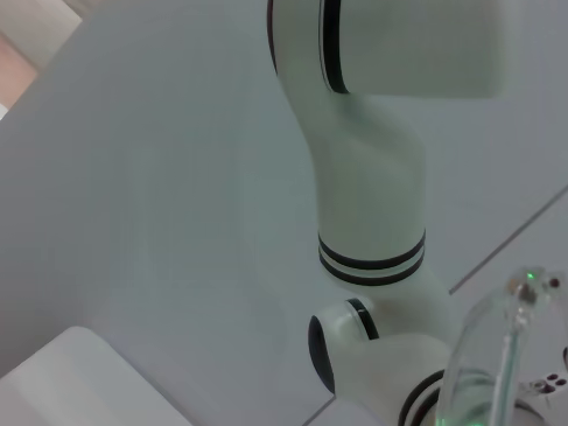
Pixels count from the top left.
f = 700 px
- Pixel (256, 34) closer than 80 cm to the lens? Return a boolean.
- True
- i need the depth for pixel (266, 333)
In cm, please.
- 66 cm
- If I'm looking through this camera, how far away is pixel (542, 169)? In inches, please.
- 24 in
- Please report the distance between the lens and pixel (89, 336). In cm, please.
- 65 cm
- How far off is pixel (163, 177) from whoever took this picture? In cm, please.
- 63 cm
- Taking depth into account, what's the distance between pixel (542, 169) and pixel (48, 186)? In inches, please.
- 17 in
